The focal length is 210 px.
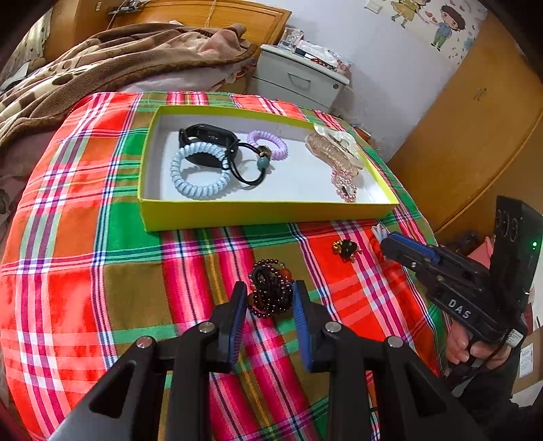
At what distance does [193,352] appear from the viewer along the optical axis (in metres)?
0.06

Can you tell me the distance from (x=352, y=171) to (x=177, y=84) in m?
0.48

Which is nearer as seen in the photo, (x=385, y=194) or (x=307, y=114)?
(x=385, y=194)

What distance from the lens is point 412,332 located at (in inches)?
6.55

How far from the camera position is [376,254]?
208 mm

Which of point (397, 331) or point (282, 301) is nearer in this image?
point (282, 301)

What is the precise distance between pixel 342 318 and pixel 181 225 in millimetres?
144

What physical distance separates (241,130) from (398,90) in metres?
1.33

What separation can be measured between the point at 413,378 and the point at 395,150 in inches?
62.24

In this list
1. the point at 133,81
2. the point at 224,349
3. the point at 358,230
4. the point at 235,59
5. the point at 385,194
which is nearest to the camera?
the point at 224,349

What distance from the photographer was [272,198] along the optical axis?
7.60 inches

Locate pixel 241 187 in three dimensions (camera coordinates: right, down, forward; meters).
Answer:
(-0.025, -0.042, 0.188)

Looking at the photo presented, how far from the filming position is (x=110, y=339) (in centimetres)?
8.6

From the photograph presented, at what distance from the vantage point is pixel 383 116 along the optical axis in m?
1.06

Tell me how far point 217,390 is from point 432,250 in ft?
0.73

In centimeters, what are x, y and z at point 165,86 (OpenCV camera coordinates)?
(-25.2, -36.0, 37.1)

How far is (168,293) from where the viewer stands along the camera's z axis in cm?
11.8

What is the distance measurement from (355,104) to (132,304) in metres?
1.26

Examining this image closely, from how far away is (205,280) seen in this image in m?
0.13

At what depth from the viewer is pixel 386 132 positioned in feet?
3.71

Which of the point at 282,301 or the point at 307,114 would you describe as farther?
the point at 307,114

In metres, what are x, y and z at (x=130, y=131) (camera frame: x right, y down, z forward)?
(-0.161, -0.119, 0.183)

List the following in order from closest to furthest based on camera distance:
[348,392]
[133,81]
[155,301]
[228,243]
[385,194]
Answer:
[348,392], [155,301], [228,243], [385,194], [133,81]
